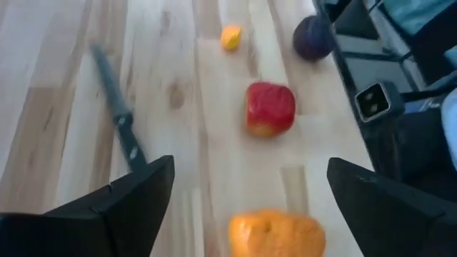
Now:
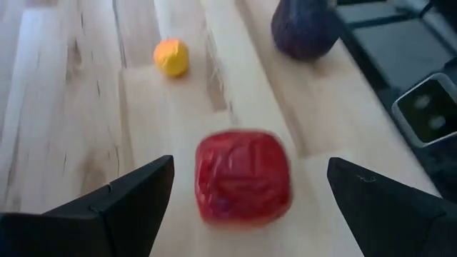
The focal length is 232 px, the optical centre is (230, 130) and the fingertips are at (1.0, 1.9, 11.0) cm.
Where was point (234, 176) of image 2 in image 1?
[269, 101]
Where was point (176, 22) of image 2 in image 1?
[232, 16]
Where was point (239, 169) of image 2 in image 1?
[271, 99]
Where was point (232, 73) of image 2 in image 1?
[263, 57]
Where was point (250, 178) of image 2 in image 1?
[277, 103]
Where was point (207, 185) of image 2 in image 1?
[254, 104]
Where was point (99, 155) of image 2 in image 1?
[181, 83]
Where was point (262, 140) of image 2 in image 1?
[284, 88]
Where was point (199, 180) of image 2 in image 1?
[250, 102]
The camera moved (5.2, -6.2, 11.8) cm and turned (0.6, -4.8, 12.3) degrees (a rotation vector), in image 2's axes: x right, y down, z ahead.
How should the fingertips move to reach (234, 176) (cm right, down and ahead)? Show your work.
In image 1: (269, 101)
Lens distortion: small
Corrected for the turn = (269, 101) rotated by (-0.6, 4.8, -12.3) degrees = (282, 93)
Disparity in y = 93 - 176 = -83 px
Pixels from centre = 93 - 130 = -37 px
Depth = (focal length * move down - pixels from centre * move ahead) / disparity = (232 * (-6.2) - (-37) * 11.8) / (-83) = (-1438.4 - (-436.6)) / (-83) = -1001.8 / (-83) = 12.1 cm
Right of the camera = (x - centre x) * depth / focal length = (234 - 230) * 12.1 / 232 = 0.2 cm
Down from the camera = (y - centre y) * depth / focal length = (176 - 130) * 12.1 / 232 = 2.4 cm
From the fingertips = (right, down, depth) - fingertips = (0.2, 2.4, 12.1) - (1.0, 1.9, 11.0) = (-0.8, 0.5, 1.1) cm
If I closed now, would that point be between the fingertips? maybe
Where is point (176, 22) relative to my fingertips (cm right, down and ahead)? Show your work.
In image 1: (232, 16)
Lens distortion: small
Corrected for the turn = (232, 16) rotated by (-0.6, 4.8, -12.3) degrees = (227, 19)
Disparity in x = 227 - 176 = 51 px
Pixels from centre = 227 - 230 = -3 px
Depth = (focal length * move right - pixels from centre * move ahead) / disparity = (232 * 5.2 - (-3) * 11.8) / 51 = (1206.4 - (-35.4)) / 51 = 1241.8 / 51 = 24.3 cm
Right of the camera = (x - centre x) * depth / focal length = (176 - 230) * 24.3 / 232 = -5.7 cm
Down from the camera = (y - centre y) * depth / focal length = (22 - 130) * 24.3 / 232 = -11.3 cm
From the fingertips = (right, down, depth) - fingertips = (-5.7, -11.3, 24.3) - (1.0, 1.9, 11.0) = (-6.7, -13.2, 13.3) cm
If I closed now, would that point be between the fingertips? no
